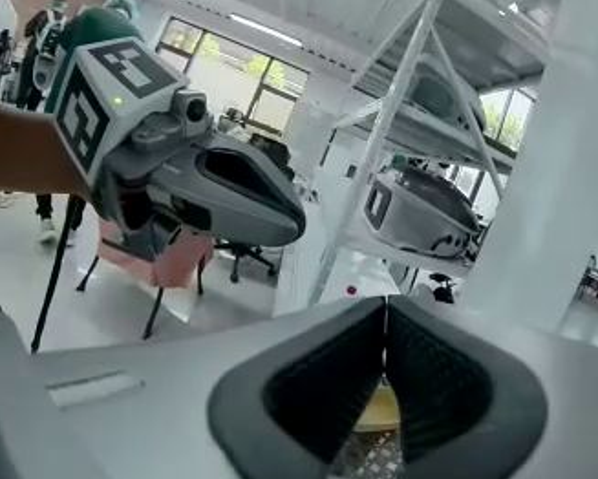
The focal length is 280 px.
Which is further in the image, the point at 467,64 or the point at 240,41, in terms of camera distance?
the point at 240,41

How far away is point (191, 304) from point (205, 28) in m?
5.395

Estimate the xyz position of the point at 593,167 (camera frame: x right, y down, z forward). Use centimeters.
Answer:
(75.0, -14.5, 43.6)

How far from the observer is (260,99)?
5132 mm

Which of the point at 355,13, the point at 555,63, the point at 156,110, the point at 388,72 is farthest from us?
the point at 355,13

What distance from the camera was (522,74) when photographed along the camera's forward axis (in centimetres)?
75.3

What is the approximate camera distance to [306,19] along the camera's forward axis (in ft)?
10.803

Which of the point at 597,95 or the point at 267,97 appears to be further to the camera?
the point at 267,97

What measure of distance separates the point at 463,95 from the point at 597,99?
1.300 feet

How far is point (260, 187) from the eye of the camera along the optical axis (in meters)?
0.204

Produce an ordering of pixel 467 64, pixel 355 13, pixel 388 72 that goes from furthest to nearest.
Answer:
pixel 355 13 > pixel 388 72 > pixel 467 64

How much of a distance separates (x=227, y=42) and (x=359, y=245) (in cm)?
578.1

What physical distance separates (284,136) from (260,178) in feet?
18.094

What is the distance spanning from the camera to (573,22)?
1.256 feet

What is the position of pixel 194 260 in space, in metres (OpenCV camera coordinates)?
(-0.591, 0.129, 1.665)

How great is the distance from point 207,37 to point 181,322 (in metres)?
5.461

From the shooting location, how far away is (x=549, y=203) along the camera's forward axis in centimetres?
50.3

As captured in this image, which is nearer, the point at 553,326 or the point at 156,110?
the point at 156,110

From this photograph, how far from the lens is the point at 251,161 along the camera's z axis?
20.8cm

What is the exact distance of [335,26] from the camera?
3241mm

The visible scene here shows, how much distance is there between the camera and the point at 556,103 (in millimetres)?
478

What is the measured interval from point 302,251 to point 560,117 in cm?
150.1

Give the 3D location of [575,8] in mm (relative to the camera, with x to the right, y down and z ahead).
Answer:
(814, -691, 364)
